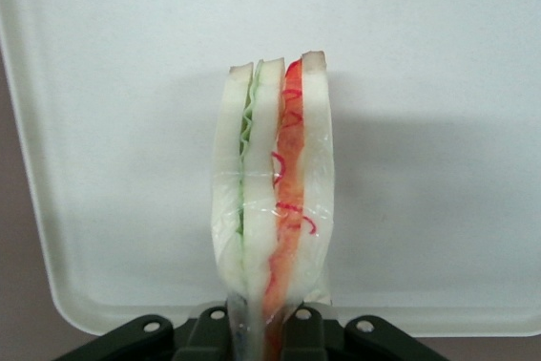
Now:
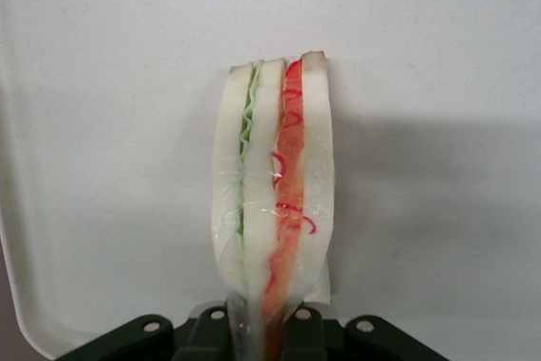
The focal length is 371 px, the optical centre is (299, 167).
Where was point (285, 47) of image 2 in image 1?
[286, 46]
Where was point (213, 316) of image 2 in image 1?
on the gripper
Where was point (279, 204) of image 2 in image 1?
moved
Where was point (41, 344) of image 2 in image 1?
[74, 317]
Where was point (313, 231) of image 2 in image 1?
moved
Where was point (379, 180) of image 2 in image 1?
[369, 155]
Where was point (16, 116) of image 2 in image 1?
[49, 112]
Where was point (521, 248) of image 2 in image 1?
[485, 207]
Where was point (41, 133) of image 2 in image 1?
[72, 126]
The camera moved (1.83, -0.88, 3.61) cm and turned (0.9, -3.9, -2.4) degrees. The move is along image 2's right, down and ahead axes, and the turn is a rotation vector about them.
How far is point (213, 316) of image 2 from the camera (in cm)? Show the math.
In image 1: it moves with the camera, so can't triangulate
Depth by eye ≈ 11.7 cm
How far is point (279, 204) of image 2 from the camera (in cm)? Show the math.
In image 1: it moved, so can't triangulate
Depth by eye ≈ 14.1 cm
